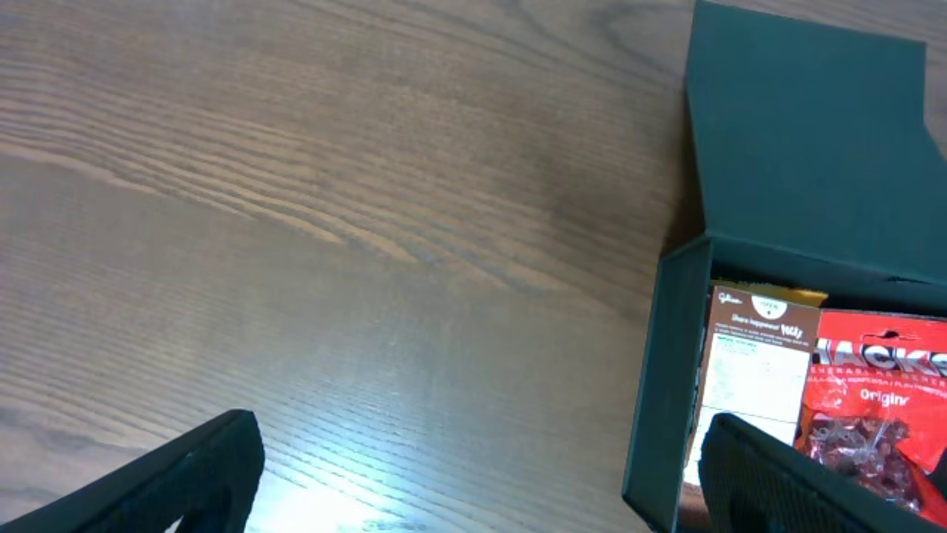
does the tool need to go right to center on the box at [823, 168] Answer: Yes
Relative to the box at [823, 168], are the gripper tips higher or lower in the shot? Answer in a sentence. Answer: In the shot, the gripper tips appear lower than the box at [823, 168].
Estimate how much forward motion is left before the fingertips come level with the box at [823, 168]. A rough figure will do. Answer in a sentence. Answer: The box at [823, 168] lies ahead of the gripper tips, along the gripper axis, by 0.28m.
